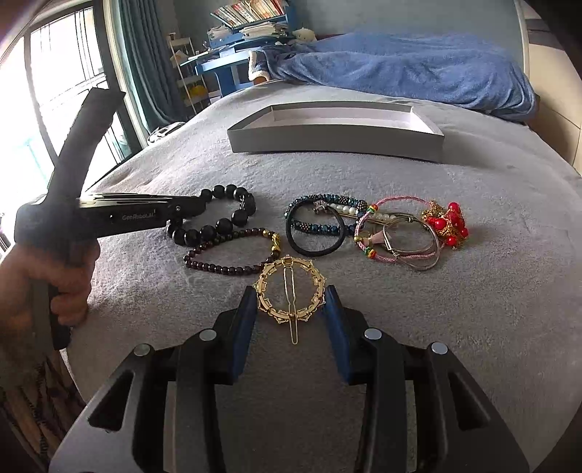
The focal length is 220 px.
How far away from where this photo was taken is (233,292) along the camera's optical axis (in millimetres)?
136

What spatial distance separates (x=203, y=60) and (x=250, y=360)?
1.92m

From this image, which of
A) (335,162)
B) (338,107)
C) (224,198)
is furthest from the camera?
(338,107)

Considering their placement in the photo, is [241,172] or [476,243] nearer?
[476,243]

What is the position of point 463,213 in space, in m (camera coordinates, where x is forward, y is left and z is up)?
(0.158, -0.161, 0.024)

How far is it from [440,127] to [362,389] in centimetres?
48.7

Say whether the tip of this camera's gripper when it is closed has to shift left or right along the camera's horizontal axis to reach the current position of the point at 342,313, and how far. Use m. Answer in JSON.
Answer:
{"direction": "right", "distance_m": 0.022}

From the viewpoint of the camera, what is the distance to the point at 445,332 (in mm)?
92

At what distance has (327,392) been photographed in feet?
0.28

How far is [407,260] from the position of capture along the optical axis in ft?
0.44

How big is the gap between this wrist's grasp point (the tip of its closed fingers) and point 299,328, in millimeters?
21

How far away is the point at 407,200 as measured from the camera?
0.594 feet

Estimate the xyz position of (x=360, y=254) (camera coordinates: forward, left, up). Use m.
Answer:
(0.144, -0.048, -0.011)

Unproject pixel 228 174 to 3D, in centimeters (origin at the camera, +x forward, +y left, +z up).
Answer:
(26.2, 7.4, 7.9)

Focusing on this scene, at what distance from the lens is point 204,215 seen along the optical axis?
0.20m

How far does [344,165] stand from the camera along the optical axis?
23.9 cm

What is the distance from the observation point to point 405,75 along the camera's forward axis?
2.105ft

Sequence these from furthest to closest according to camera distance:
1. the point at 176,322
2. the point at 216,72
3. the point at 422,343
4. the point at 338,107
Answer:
the point at 216,72
the point at 338,107
the point at 176,322
the point at 422,343

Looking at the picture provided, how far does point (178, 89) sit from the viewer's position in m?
1.61

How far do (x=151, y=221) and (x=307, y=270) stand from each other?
106 millimetres

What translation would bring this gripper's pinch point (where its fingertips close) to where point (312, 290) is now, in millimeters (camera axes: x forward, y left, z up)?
(2, -13, 6)

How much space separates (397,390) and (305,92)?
0.87m

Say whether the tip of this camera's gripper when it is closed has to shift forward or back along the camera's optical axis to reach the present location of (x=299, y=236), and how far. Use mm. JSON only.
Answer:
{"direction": "forward", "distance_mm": 36}

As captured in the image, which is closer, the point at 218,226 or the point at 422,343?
the point at 422,343

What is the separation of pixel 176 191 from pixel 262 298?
20.8cm

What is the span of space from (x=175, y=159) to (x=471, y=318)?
45.6 cm

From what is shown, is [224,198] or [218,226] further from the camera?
[224,198]
